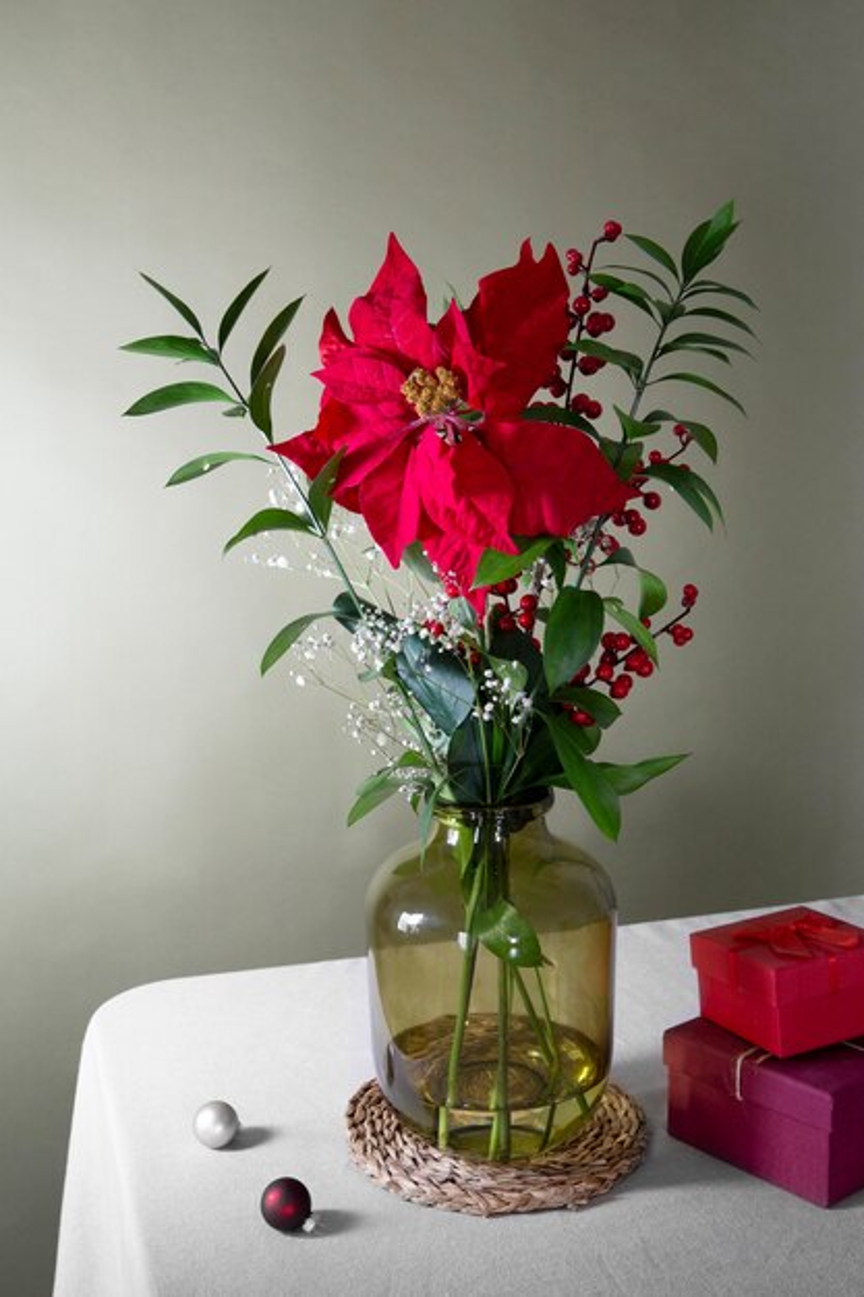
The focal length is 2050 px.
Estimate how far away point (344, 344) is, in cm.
125.4
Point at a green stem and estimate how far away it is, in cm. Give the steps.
Location: (624, 438)
Edges: (577, 589), (680, 286)
Size in the image = √((680 - 577)² + (589 - 286)²) = 320 px
Actual size ≈ 20.4 cm
Distance from the camera = focal length × actual size / size in the image = 2050 × 20.4 / 320 = 130.7 cm
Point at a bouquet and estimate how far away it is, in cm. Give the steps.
Location: (490, 543)
Edges: (490, 1148), (523, 245)
Size in the image = √((523 - 490)² + (1148 - 245)²) = 904 px
Actual size ≈ 57.0 cm
Distance from the camera = focal length × actual size / size in the image = 2050 × 57.0 / 904 = 129.3 cm
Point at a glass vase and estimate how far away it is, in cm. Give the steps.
Location: (492, 983)
Edges: (487, 809), (496, 1161)
Size in the image = √((496 - 487)² + (1161 - 809)²) = 352 px
Actual size ≈ 22.7 cm
Distance from the camera = focal length × actual size / size in the image = 2050 × 22.7 / 352 = 132.2 cm
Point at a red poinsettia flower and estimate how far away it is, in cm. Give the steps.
Location: (452, 417)
Edges: (390, 239), (510, 550)
Size in the image = √((510 - 390)² + (550 - 239)²) = 333 px
Actual size ≈ 19.9 cm
Distance from the camera = focal length × actual size / size in the image = 2050 × 19.9 / 333 = 122.5 cm
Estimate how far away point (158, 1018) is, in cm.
160.4
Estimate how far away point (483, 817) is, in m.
1.307
